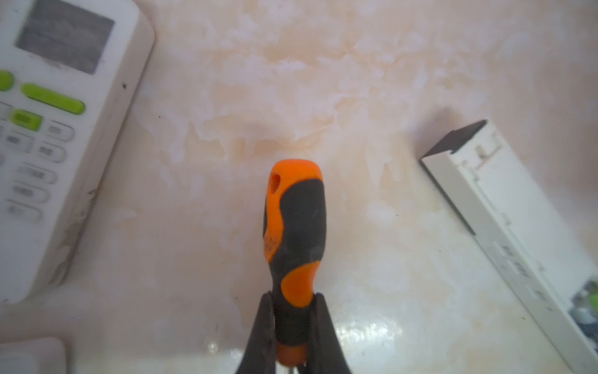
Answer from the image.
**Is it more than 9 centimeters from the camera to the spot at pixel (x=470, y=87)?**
yes

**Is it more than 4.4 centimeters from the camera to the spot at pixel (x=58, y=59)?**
yes

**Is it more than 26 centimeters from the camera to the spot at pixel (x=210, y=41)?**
no

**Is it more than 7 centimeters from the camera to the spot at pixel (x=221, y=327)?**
yes

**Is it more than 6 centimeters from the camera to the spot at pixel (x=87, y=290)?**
yes

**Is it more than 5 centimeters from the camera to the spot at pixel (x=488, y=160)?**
yes

